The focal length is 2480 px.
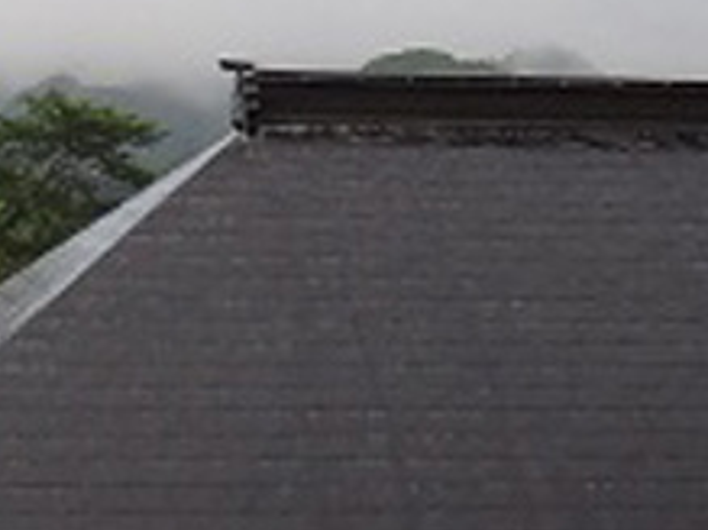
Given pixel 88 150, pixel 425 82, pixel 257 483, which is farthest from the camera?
pixel 88 150

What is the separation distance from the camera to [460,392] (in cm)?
1461

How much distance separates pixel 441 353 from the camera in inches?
588

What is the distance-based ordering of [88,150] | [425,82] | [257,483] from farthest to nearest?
1. [88,150]
2. [425,82]
3. [257,483]

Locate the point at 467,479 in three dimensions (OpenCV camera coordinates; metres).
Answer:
(0.62, 1.19, 13.90)

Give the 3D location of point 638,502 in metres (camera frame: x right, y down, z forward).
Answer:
(1.56, 1.32, 13.99)

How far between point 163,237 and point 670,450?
338 cm

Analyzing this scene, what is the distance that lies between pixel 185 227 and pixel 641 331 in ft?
9.45

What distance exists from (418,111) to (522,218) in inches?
46.2

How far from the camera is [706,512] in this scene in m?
14.0

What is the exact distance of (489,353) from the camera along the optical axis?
15.0 m

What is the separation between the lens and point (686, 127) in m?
17.8

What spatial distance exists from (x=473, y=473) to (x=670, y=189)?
12.8ft

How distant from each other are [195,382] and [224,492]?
3.26 feet

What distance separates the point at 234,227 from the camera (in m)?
15.7

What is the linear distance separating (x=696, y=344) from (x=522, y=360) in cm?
119

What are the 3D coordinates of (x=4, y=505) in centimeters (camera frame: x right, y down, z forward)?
(-184, 127, 1301)

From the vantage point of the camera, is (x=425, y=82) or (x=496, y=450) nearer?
(x=496, y=450)

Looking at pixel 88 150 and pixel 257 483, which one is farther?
pixel 88 150

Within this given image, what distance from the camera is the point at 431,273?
15709 millimetres

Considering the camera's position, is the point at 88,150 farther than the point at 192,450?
Yes

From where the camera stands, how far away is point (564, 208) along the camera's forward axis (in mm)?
16701

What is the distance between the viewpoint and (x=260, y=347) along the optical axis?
47.9 ft
